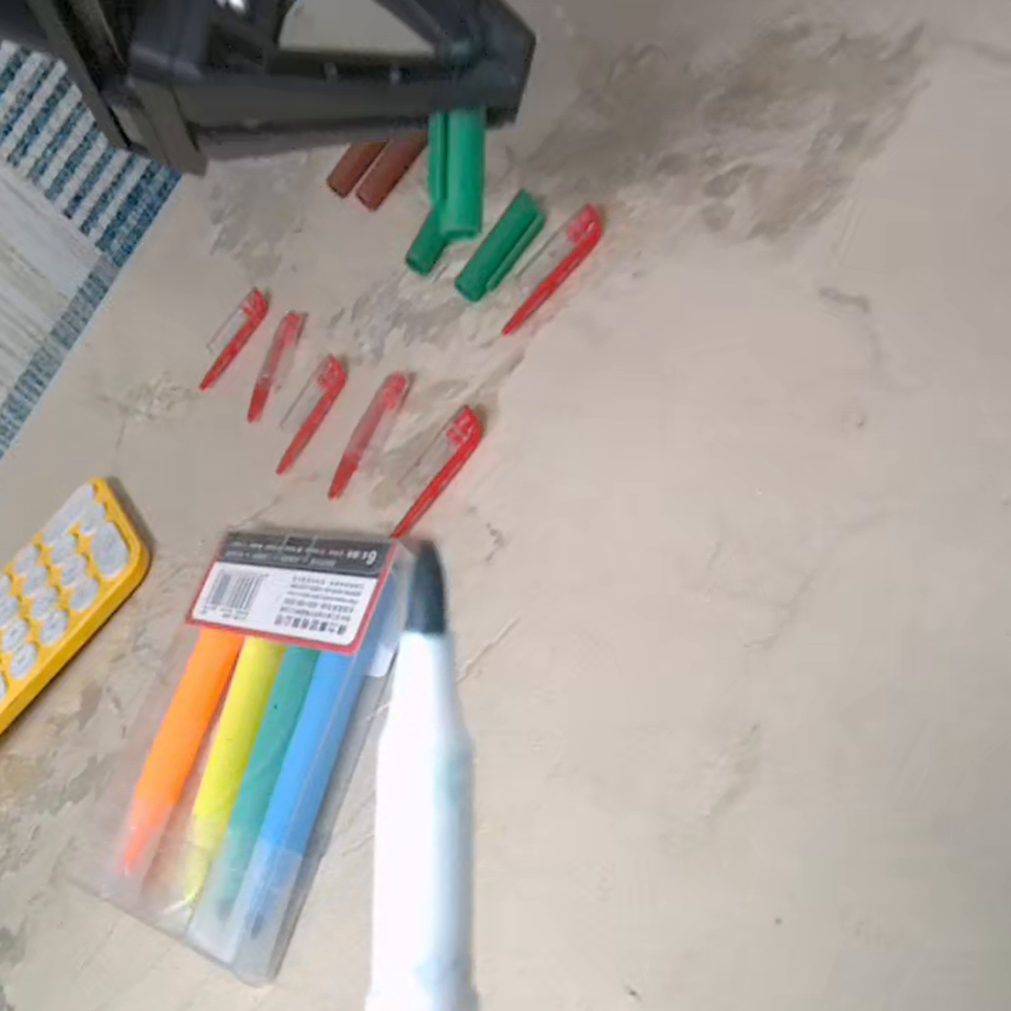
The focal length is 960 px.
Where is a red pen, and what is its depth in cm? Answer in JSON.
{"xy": [398, 384], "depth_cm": 36.7}
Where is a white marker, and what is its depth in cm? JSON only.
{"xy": [418, 1004], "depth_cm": 8.9}
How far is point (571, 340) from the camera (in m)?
0.33
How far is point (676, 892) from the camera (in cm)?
23.3
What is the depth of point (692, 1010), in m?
0.22
